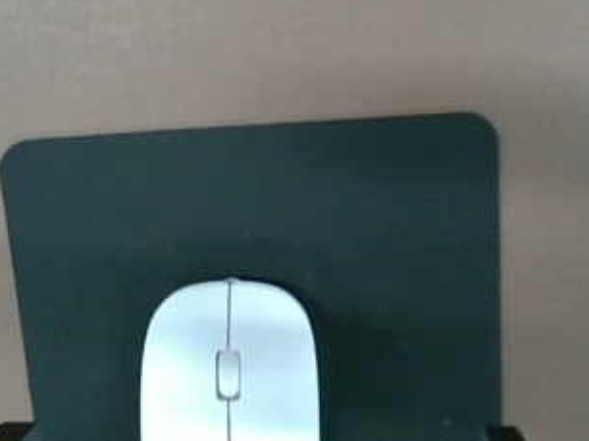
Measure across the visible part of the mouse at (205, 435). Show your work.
Actual size ≈ 5.8 cm
Endpoints: (141, 435), (318, 435)
Apparent size = 318 − 141 = 177 px
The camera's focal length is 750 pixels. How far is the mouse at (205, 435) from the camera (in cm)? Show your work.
Distance = focal length × actual size ÷ apparent size = 750 × 5.8 ÷ 177 = 24.6 cm
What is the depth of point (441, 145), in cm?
24.4
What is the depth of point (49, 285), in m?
0.25
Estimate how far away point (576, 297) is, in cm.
25.4
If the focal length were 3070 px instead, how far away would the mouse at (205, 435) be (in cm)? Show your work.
Distance = focal length × actual size ÷ apparent size = 3070 × 5.8 ÷ 177 = 100.6 cm
